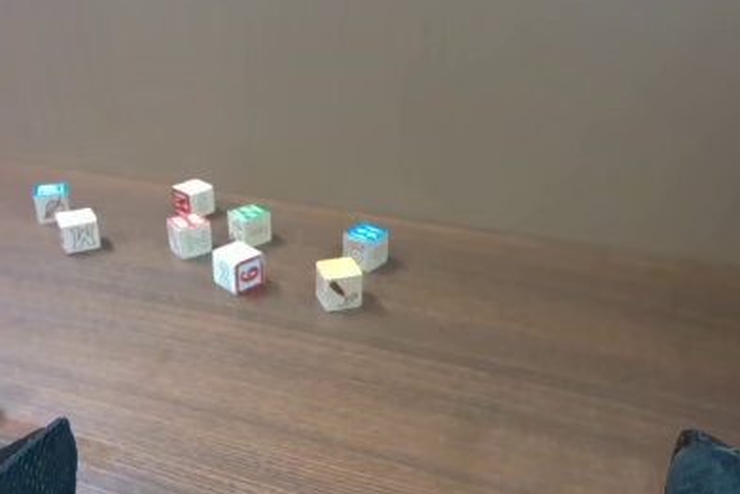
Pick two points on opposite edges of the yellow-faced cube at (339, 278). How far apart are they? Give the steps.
Physical span ~ 4.0 cm
Opposite edges: (339, 258), (339, 309)
Span in pixels = 309 - 258 = 51 px
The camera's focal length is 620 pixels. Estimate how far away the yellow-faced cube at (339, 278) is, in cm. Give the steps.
Depth = focal length * physical span / span in pixels = 620 * 4.0 / 51 = 48.6 cm
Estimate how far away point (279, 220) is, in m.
0.632
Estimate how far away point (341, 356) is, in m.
0.429
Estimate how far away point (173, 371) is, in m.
0.407
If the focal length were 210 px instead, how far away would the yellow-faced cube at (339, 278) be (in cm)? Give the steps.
Depth = focal length * physical span / span in pixels = 210 * 4.0 / 51 = 16.5 cm
